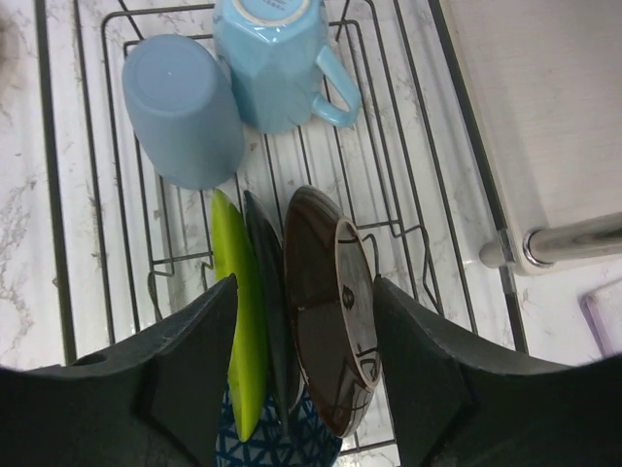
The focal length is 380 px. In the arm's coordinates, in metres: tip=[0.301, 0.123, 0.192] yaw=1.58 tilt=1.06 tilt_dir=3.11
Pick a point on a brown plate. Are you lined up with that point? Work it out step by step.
Brown plate: pixel (330, 311)
Where the gripper would land if lowered vertically: (297, 292)
Gap right in the picture ~ 0.017 m
Gap up in the picture ~ -0.010 m
Picture right, in the arm's axes = (cos(yaw), sin(yaw)) = (cos(1.58), sin(1.58)) = (-0.009, 1.000)
Picture up, in the arm's axes = (-sin(yaw), cos(yaw)) = (-1.000, -0.009)
Move = gap right * picture right + gap up * picture up = 0.017 * (-0.009, 1.000) + (-0.010) * (-1.000, -0.009) = (0.010, 0.017) m
Goal = tip + move = (0.301, 0.123) + (0.010, 0.017) = (0.311, 0.140) m
Distance to move = sqrt(0.010**2 + 0.017**2) = 0.01972 m
Lined up (within 0.02 m)? 0.01972 < 0.02, so yes
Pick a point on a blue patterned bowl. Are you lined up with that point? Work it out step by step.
Blue patterned bowl: pixel (277, 449)
Where the gripper would land if lowered vertically: (297, 292)
Gap right in the picture ~ -0.010 m
Gap up in the picture ~ -0.100 m
Picture right, in the arm's axes = (cos(yaw), sin(yaw)) = (cos(1.58), sin(1.58)) = (-0.009, 1.000)
Picture up, in the arm's axes = (-sin(yaw), cos(yaw)) = (-1.000, -0.009)
Move = gap right * picture right + gap up * picture up = -0.010 * (-0.009, 1.000) + (-0.100) * (-1.000, -0.009) = (0.100, -0.009) m
Goal = tip + move = (0.301, 0.123) + (0.100, -0.009) = (0.401, 0.114) m
Distance to move = sqrt(0.100**2 + (-0.009)**2) = 0.100 m
Lined up (within 0.02 m)? 0.100 >= 0.02, so no
